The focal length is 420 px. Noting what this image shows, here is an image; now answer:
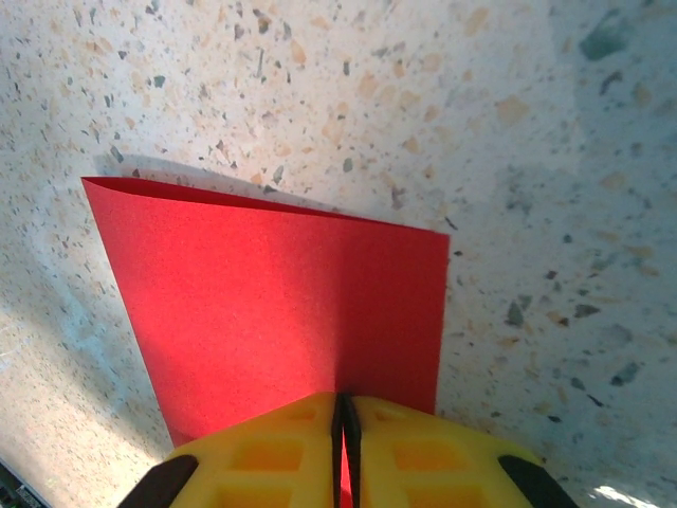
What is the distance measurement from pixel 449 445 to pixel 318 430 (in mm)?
21

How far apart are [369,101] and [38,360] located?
0.790ft

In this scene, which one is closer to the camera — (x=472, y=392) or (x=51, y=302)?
(x=472, y=392)

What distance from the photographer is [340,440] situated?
75mm

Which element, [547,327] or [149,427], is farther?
[149,427]

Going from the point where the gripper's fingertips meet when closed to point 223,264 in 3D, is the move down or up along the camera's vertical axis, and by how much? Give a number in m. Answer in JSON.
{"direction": "up", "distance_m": 0.033}

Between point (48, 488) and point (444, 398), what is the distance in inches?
17.39

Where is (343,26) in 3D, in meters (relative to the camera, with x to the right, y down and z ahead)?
(0.000, -0.033, 0.060)

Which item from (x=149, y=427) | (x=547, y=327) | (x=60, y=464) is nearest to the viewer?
(x=547, y=327)

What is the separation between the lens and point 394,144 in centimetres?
6.3

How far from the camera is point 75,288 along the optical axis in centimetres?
15.1

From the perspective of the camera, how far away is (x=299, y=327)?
8.8cm

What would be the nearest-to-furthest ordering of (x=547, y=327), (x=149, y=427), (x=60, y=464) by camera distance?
(x=547, y=327), (x=149, y=427), (x=60, y=464)

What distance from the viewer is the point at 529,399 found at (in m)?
0.067

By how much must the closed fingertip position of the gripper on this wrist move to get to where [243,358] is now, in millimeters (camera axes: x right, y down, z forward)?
(-26, -9, 11)

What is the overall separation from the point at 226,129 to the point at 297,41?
0.077 feet

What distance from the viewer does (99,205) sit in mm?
110

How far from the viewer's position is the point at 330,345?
86 mm

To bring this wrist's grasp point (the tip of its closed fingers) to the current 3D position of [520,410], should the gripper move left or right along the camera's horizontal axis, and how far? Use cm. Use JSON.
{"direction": "right", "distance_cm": 2.9}

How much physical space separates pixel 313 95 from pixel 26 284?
179 millimetres

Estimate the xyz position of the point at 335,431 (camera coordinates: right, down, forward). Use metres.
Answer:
(-0.001, 0.030, 0.071)

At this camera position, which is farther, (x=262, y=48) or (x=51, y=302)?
(x=51, y=302)

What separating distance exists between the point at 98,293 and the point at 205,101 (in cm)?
9.5

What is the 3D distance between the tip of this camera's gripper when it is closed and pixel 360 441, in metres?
0.027

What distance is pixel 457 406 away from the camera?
0.076m

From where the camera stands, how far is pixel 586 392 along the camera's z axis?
0.062 m

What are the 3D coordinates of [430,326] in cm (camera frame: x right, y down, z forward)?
(1.6, 1.2, 7.2)
